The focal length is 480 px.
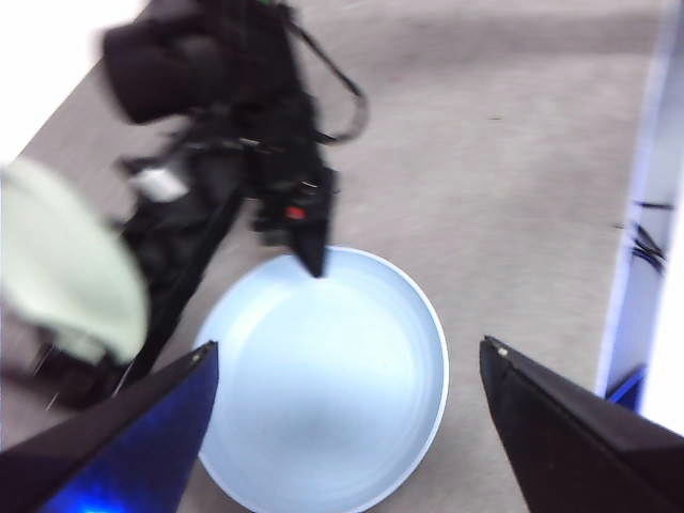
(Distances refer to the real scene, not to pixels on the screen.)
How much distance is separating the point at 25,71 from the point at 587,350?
78.6cm

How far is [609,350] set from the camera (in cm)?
33.4

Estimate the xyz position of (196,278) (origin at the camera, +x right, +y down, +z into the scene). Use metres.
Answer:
(-0.149, 0.021, 0.471)

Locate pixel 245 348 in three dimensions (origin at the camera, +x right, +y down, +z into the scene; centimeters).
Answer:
(-8.9, 7.8, 41.2)

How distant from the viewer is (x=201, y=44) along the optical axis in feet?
0.90

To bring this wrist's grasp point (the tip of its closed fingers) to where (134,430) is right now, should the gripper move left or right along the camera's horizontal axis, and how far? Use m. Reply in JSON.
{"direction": "left", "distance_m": 0.039}

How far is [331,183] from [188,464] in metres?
0.28

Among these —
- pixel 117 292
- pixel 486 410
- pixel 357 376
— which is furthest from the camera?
pixel 117 292

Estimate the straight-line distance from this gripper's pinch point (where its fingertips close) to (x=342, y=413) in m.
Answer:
0.24

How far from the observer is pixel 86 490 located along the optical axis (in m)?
0.08

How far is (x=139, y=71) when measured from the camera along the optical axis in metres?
0.26

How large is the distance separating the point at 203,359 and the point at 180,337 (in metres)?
0.35

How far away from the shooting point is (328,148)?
1.669 feet

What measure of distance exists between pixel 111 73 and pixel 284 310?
0.22m

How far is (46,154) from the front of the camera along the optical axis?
2.174ft

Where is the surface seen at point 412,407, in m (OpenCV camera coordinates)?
(0.043, 0.106, 0.342)

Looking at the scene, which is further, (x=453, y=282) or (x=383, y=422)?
(x=453, y=282)

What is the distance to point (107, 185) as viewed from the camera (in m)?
0.59

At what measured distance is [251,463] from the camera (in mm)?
364

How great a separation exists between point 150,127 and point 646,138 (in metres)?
0.55

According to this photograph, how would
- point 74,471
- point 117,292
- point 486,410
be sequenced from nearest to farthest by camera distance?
point 74,471 < point 486,410 < point 117,292

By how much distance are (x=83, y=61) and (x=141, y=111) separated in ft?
2.00

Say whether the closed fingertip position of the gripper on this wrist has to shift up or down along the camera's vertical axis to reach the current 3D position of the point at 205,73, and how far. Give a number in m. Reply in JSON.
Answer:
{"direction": "up", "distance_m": 0.132}

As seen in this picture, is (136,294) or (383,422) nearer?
(383,422)

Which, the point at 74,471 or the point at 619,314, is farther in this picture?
the point at 619,314

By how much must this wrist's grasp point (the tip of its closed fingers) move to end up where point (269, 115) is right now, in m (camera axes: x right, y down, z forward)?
(-0.052, -0.119, 0.183)

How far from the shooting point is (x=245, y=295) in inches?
16.59
